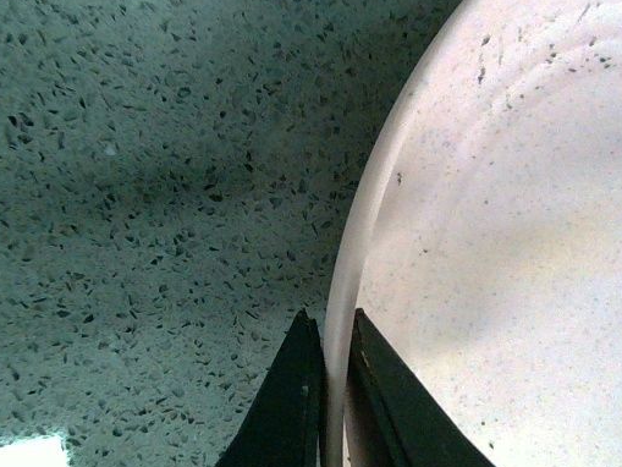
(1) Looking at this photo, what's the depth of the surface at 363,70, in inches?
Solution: That's 5 in.
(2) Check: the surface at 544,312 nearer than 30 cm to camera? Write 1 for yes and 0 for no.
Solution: 1
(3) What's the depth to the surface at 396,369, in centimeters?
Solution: 8 cm from the camera.
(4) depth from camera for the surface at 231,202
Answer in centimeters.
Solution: Around 12 cm.
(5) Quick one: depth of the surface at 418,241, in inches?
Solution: 5 in.
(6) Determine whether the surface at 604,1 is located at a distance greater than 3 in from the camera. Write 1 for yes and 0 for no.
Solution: 1
